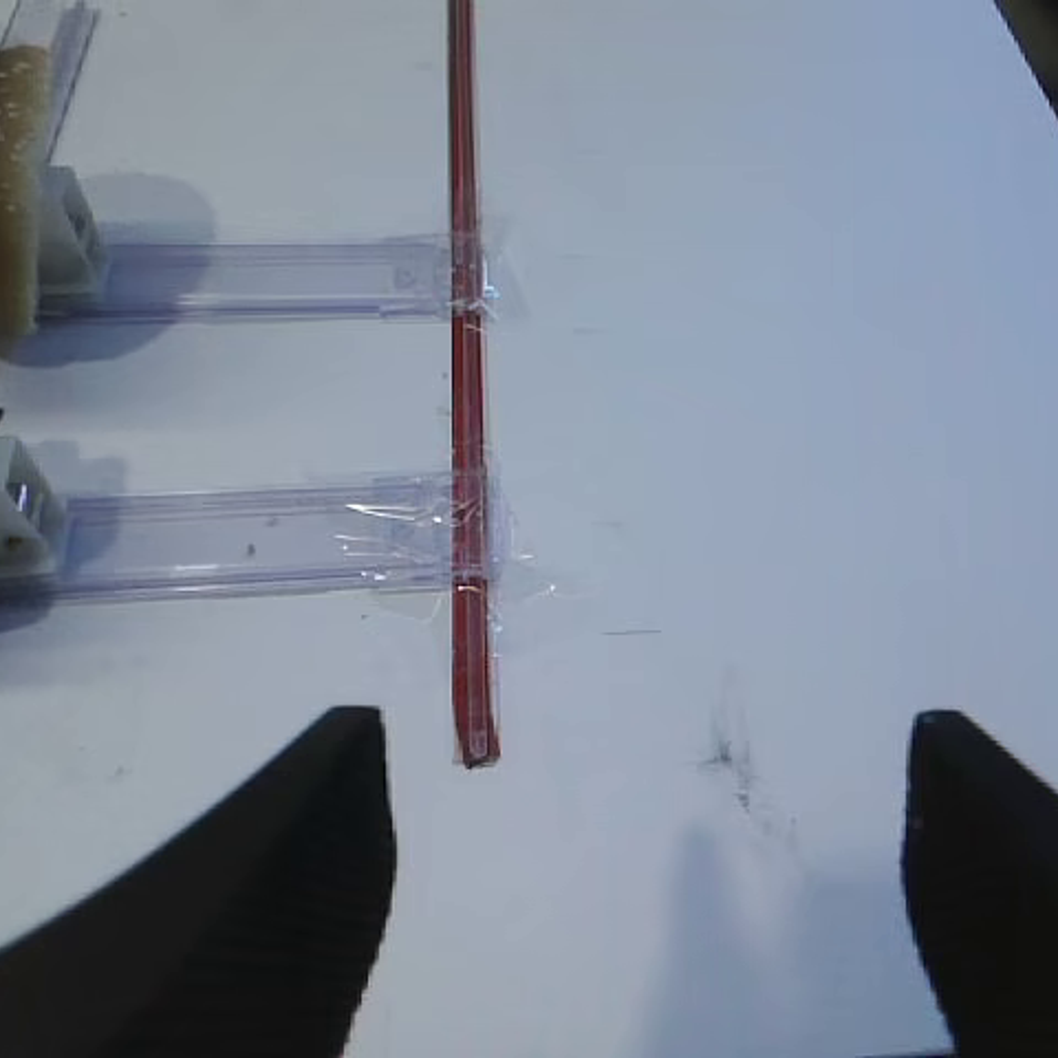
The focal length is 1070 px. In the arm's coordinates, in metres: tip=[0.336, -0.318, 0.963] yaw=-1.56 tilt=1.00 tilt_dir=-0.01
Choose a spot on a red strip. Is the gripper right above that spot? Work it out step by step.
Red strip: at (466, 375)
Going straight down, the gripper lands at: (615, 1050)
Gap right in the picture ~ -0.057 m
Gap up in the picture ~ 0.211 m
Picture right, in the arm's axes = (cos(yaw), sin(yaw)) = (cos(-1.56), sin(-1.56)) = (0.011, -1.000)
Picture up, in the arm's axes = (-sin(yaw), cos(yaw)) = (1.000, 0.011)
Move = gap right * picture right + gap up * picture up = -0.057 * (0.011, -1.000) + 0.211 * (1.000, 0.011) = (0.210, 0.059) m
New position = tip + move = (0.336, -0.318) + (0.210, 0.059) = (0.546, -0.259) m
Length of the move = sqrt(0.210**2 + 0.059**2) = 0.218 m
Lined up (within 0.02 m)? 0.218 >= 0.02, so no
